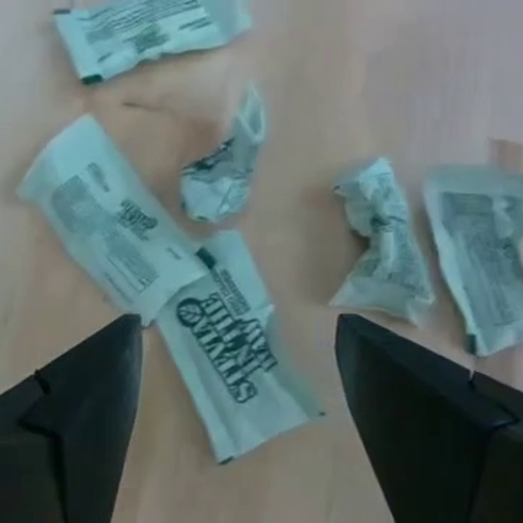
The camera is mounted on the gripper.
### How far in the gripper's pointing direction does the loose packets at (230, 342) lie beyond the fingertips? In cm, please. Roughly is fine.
2 centimeters.

